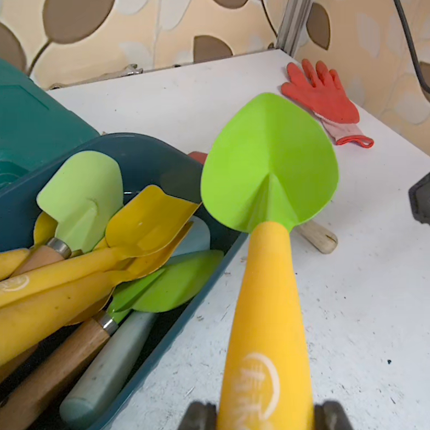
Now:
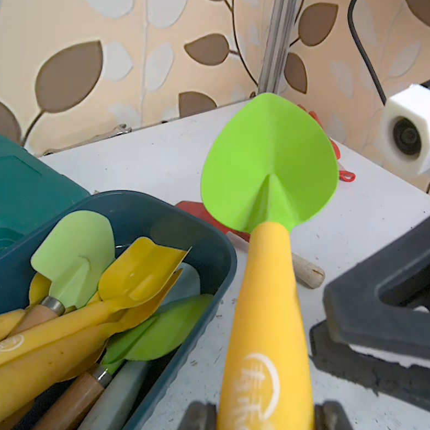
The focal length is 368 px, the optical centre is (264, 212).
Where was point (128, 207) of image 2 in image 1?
[138, 152]
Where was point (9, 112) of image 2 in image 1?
[14, 37]
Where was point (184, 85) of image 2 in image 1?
[200, 27]
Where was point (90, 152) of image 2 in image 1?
[99, 91]
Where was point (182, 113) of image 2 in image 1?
[197, 59]
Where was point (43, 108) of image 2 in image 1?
[50, 37]
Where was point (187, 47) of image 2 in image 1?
out of view
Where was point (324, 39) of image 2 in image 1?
out of view
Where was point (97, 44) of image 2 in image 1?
out of view
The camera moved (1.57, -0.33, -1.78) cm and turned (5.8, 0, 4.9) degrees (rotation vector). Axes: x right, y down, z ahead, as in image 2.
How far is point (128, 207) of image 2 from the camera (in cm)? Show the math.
Same point in image 1: (138, 152)
Lens distortion: small
With the camera's turn undone = (138, 152) rotated by (-5.8, 0, -4.9) degrees = (136, 201)
Disparity in x = 136 - 128 = 8 px, too small to triangulate
Depth ~ 38.0 cm
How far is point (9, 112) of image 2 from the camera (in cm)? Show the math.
Same point in image 1: (14, 37)
Lens distortion: small, but non-square pixels can throw off triangulation
Depth ~ 47.0 cm
